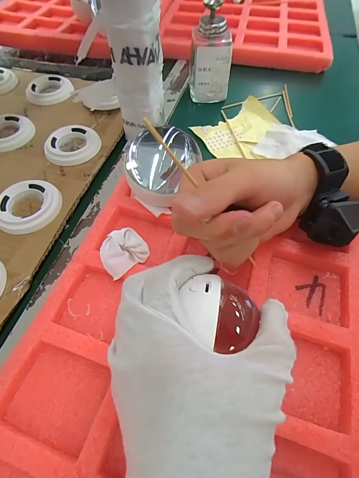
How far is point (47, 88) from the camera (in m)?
0.41
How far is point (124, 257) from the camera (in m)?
0.23
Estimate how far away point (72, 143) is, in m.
0.34
